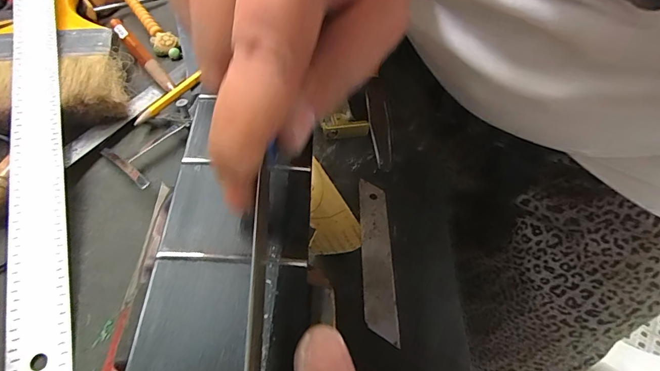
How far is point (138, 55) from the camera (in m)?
0.33
